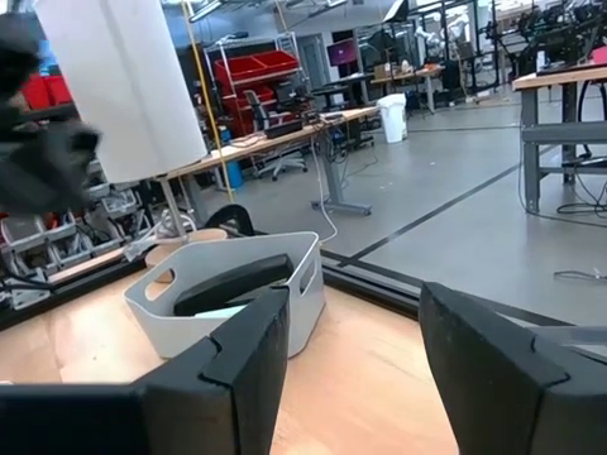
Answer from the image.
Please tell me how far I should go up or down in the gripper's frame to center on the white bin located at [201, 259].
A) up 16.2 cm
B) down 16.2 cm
B
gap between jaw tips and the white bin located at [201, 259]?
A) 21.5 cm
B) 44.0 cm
B
